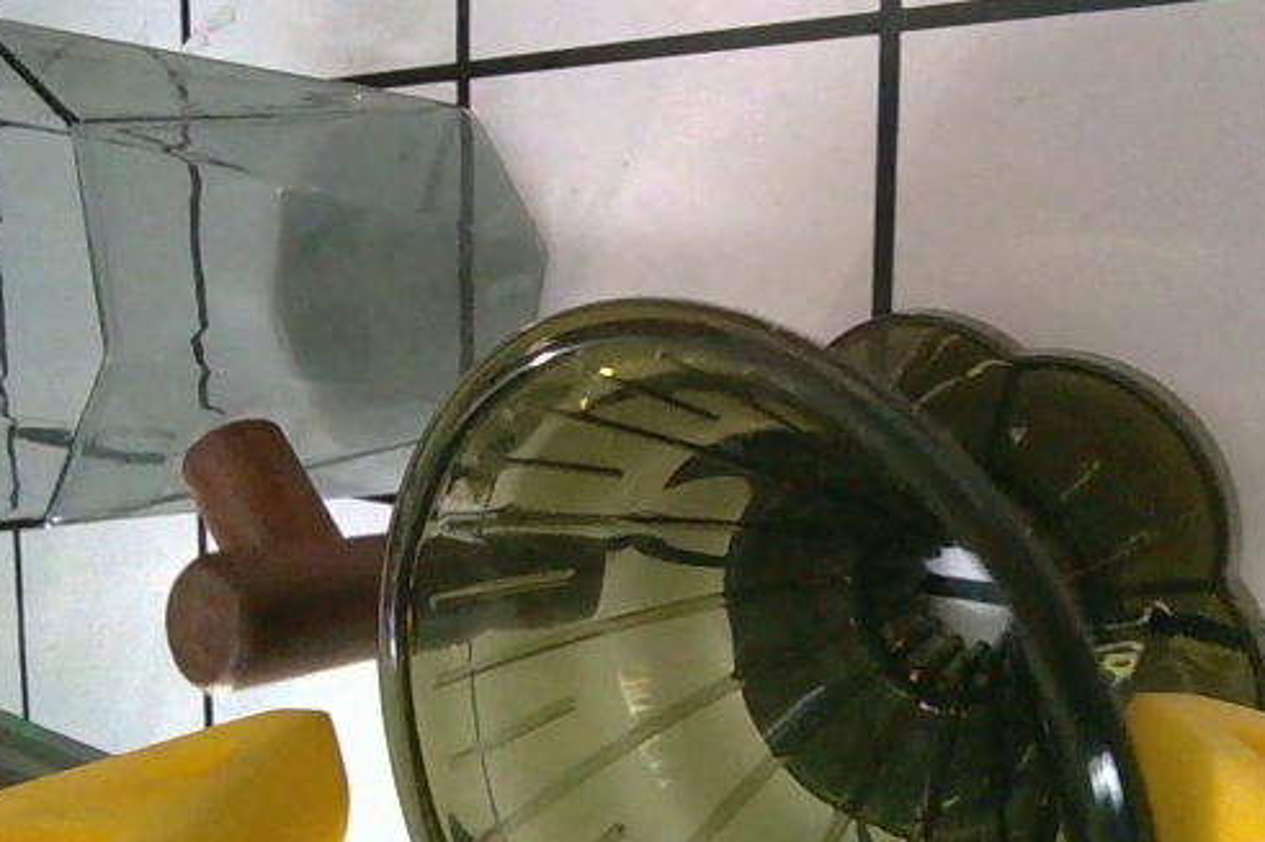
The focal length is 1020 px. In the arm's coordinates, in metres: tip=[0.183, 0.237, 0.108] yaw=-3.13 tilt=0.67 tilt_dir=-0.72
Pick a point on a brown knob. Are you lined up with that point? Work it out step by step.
Brown knob: pixel (253, 616)
Where the gripper would land if lowered straight down: (984, 570)
Offset right in the image ≈ -0.075 m
Offset up in the image ≈ 0.003 m
Image right, in the arm's axes = (cos(yaw), sin(yaw)) = (cos(-3.13), sin(-3.13)) = (-1.000, -0.012)
Image up, in the arm's axes = (-sin(yaw), cos(yaw)) = (0.012, -1.000)
Move = offset right * image right + offset up * image up = -0.075 * (-1.000, -0.012) + 0.003 * (0.012, -1.000) = (0.075, -0.002) m
New position = tip + move = (0.183, 0.237) + (0.075, -0.002) = (0.258, 0.235) m
Distance to move = sqrt(0.075^2 + (-0.002)^2) = 0.075 m
Lined up (within 0.02 m)? 0.075 >= 0.02, so no
